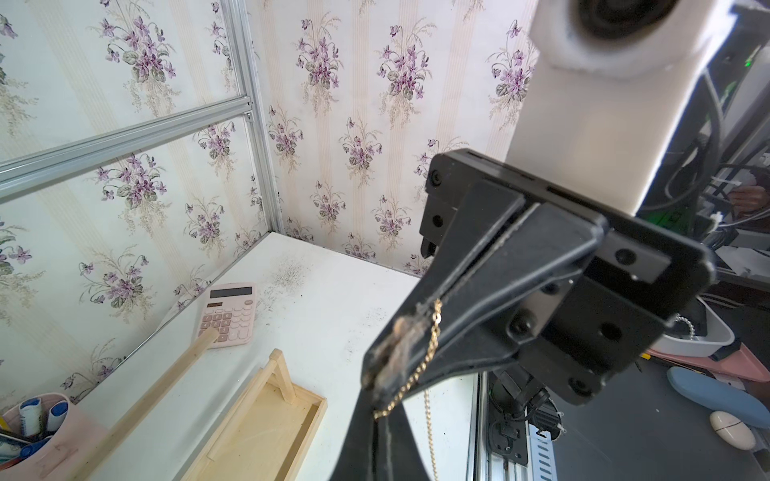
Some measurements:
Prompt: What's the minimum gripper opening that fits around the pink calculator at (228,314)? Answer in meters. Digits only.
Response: 0.127

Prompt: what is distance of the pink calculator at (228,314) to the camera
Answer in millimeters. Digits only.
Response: 639

